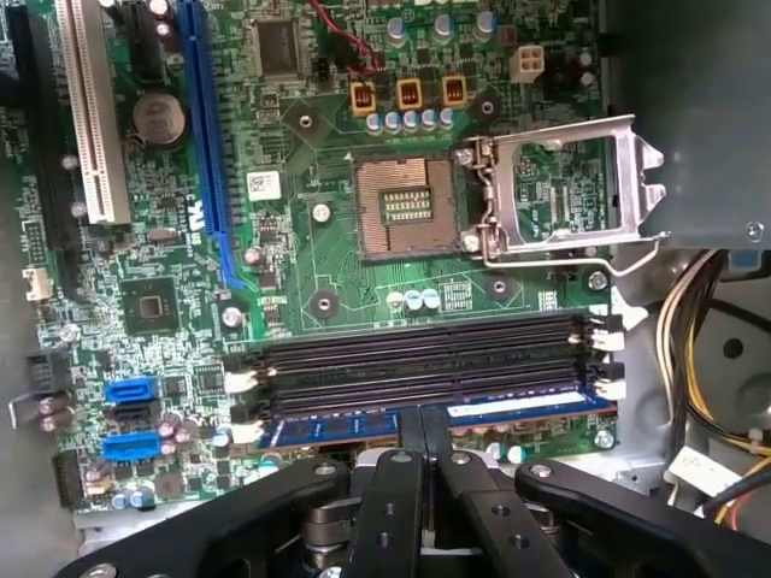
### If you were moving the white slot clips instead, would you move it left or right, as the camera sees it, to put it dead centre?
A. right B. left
B

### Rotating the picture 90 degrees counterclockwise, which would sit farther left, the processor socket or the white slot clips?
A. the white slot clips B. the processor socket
B

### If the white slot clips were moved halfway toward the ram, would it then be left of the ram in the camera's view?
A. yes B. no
B

